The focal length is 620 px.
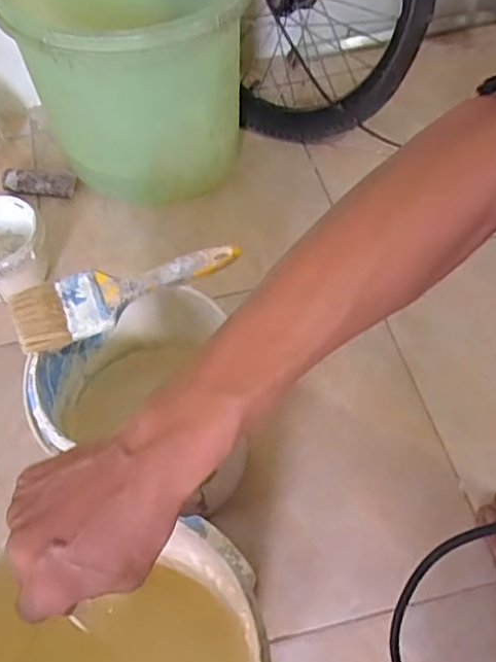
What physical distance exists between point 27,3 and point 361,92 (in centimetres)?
42.9

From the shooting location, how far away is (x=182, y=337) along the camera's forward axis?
609mm

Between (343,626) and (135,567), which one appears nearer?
(135,567)

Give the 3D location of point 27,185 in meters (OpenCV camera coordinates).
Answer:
(-0.303, -0.199, 0.848)

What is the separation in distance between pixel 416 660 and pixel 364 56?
0.823 metres

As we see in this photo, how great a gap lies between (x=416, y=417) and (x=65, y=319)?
1.228 ft

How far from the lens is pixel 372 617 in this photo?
54.3 centimetres

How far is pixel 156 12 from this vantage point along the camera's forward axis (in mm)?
797

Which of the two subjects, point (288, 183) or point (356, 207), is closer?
point (356, 207)

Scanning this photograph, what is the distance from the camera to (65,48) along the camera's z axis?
0.643 metres

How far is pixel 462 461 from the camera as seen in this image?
0.620 m

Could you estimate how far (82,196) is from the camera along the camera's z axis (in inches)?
33.86

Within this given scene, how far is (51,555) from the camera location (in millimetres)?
301

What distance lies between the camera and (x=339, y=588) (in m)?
0.559

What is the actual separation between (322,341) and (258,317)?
0.035 m

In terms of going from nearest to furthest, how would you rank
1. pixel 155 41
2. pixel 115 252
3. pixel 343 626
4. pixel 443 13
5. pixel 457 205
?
1. pixel 457 205
2. pixel 343 626
3. pixel 155 41
4. pixel 115 252
5. pixel 443 13

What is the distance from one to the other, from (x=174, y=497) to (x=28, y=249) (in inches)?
18.39

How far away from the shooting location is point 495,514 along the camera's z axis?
1.910 feet

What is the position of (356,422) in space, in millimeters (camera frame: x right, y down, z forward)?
(115, 98, 659)

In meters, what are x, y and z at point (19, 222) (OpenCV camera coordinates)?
(-0.283, -0.133, 0.760)

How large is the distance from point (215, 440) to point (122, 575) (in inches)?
3.33

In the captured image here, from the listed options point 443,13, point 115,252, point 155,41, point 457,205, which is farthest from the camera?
point 443,13

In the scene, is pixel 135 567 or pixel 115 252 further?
pixel 115 252
